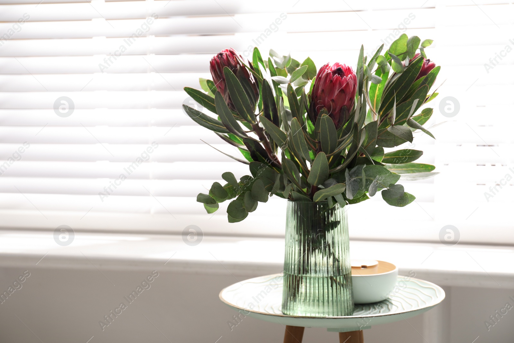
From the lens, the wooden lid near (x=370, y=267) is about 1.200 metres away.
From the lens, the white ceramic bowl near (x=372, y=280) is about 1.166 metres away.
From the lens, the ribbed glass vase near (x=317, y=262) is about 1.102 metres away.
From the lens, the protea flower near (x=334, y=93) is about 1.009 metres away.
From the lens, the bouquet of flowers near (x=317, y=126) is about 1.038 metres away.
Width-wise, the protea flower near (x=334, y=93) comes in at 0.071 metres.
